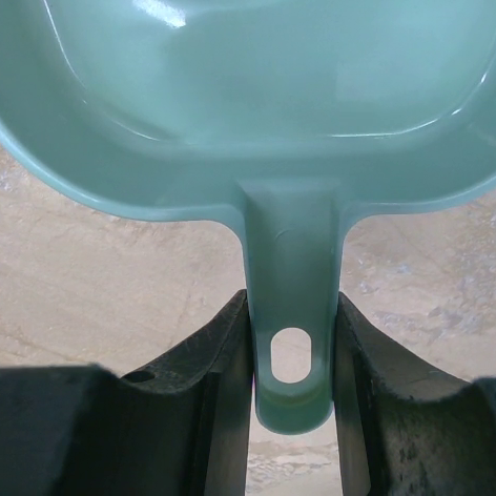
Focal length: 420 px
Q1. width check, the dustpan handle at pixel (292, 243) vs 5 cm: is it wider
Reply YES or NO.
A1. NO

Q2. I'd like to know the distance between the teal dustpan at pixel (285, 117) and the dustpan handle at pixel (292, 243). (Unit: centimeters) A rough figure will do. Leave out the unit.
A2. 4

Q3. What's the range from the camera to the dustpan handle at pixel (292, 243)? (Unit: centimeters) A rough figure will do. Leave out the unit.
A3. 11

